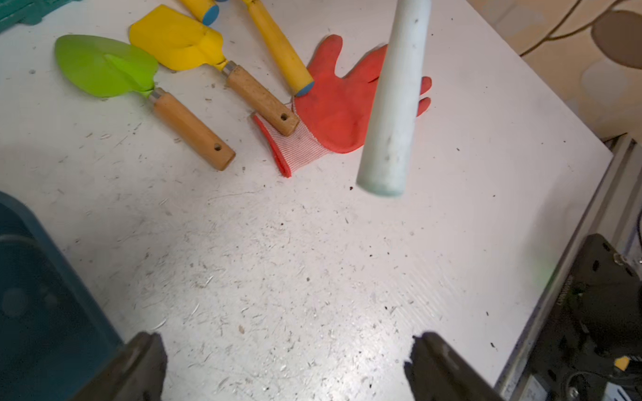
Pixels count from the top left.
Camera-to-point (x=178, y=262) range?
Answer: 25.3 centimeters.
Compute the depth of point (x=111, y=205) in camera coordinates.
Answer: 24.5 centimeters.
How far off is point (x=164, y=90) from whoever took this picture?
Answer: 26.1 centimeters.
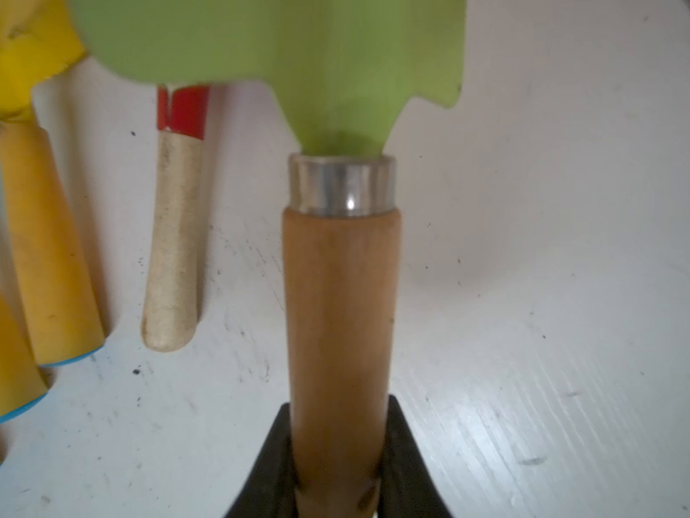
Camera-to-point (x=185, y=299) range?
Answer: 12.5 centimeters.
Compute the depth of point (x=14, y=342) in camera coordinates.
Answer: 13.6 centimeters.
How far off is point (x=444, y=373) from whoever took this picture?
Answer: 13.4 centimeters.
